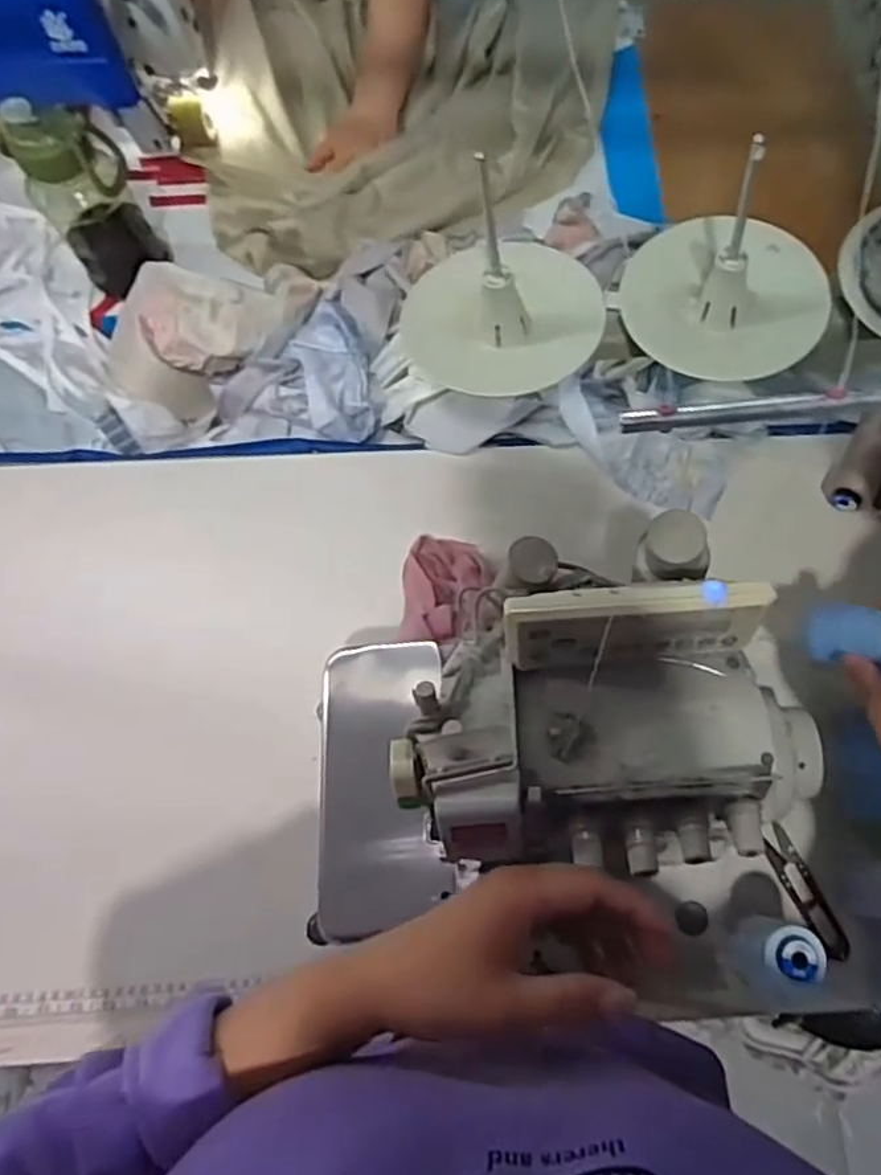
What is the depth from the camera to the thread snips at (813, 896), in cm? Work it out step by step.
Opposite edges: (772, 830), (849, 958)
Real size across the view ≈ 12.6 cm
Apparent size = sqrt((849 - 772)^2 + (958 - 830)^2) = 149 px
Focal length ≈ 750 px
Depth = focal length * real size / apparent size = 750 * 12.6 / 149 = 63.4 cm
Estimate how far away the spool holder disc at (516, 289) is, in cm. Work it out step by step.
Opposite edges: (487, 159), (399, 337)
Real size across the view ≈ 11.4 cm
Apparent size = sqrt((487 - 399)^2 + (337 - 159)^2) = 199 px
Depth = focal length * real size / apparent size = 750 * 11.4 / 199 = 43.0 cm
